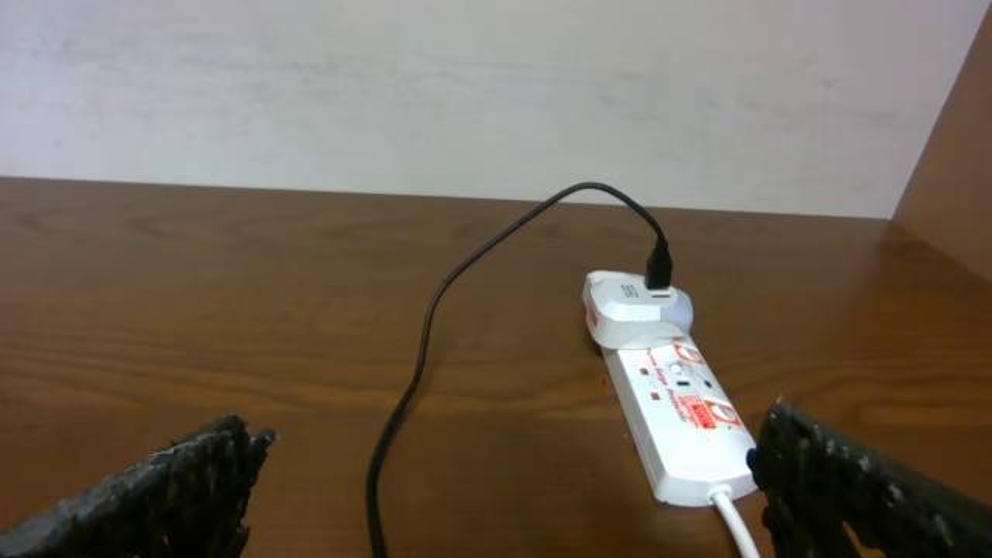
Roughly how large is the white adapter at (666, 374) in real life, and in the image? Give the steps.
Real size ≈ 15.7 cm
Edges: (627, 275), (718, 503)
Size in pixels = √((718 - 627)² + (503 - 275)²) = 245 px
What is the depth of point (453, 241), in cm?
51.6
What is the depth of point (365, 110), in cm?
56.5
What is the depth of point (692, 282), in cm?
47.9
